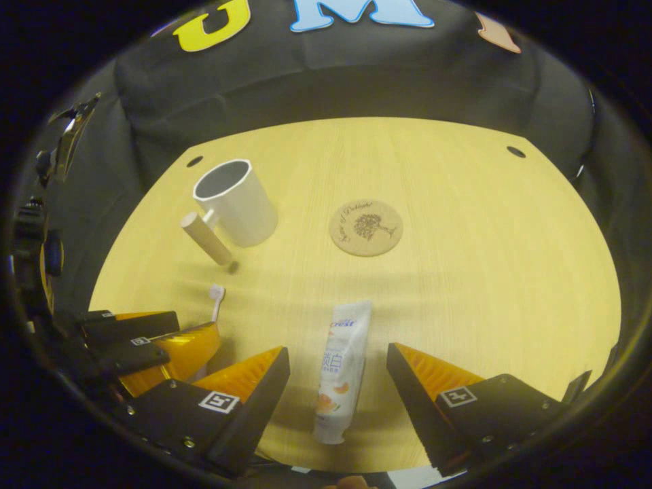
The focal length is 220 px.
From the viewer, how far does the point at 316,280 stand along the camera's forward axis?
224mm

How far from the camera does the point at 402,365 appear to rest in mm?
117

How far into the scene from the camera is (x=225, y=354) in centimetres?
18.5

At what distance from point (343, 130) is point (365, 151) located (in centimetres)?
13.3

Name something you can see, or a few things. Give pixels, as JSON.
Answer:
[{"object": "white toothpaste tube", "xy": [338, 370]}]

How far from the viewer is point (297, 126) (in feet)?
1.649

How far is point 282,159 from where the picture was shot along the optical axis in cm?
39.4

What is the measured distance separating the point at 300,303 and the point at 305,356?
0.061m

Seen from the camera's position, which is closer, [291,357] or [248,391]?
[248,391]

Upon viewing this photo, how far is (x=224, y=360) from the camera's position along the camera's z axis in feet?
0.593

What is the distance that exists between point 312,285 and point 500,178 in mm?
389

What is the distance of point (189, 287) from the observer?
0.795ft

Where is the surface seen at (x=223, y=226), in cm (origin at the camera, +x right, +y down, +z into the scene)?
(-11.5, -2.3, 22.5)

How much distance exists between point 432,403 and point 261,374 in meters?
0.094

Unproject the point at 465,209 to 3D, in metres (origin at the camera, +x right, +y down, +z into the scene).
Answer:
(0.197, -0.058, 0.261)

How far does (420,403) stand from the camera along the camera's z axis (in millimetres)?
75

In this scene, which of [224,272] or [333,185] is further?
[333,185]

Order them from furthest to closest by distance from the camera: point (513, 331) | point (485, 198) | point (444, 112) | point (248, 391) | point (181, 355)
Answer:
point (444, 112) → point (485, 198) → point (513, 331) → point (181, 355) → point (248, 391)
